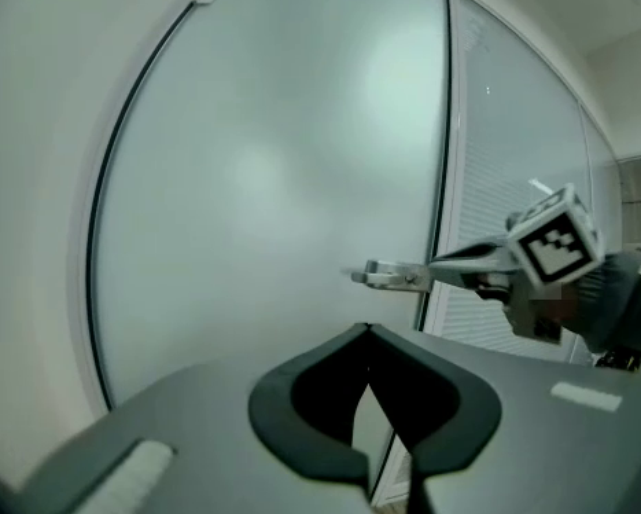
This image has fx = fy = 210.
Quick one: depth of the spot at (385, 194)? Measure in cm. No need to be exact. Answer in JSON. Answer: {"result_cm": 46}
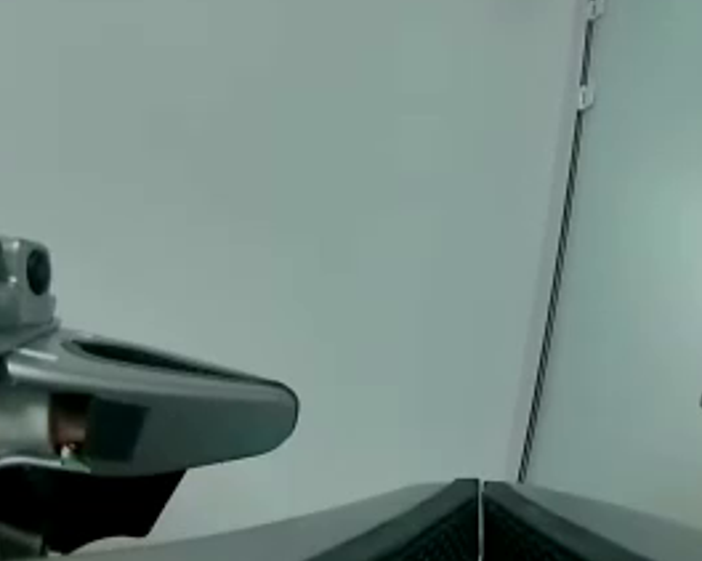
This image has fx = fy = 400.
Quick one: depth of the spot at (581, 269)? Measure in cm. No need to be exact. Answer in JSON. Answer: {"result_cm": 95}
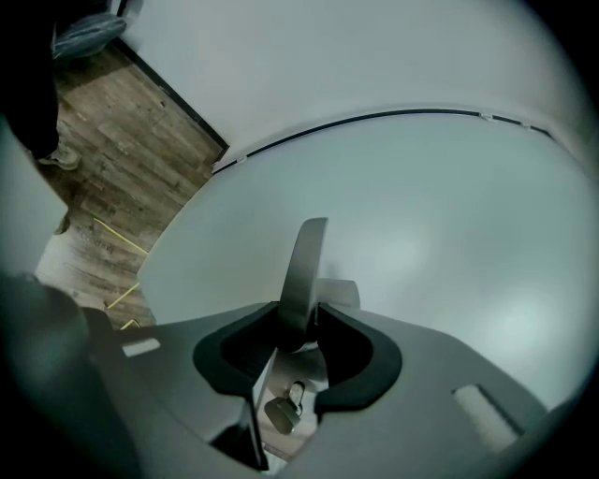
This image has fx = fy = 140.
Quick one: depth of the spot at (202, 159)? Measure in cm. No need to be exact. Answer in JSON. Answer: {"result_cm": 84}
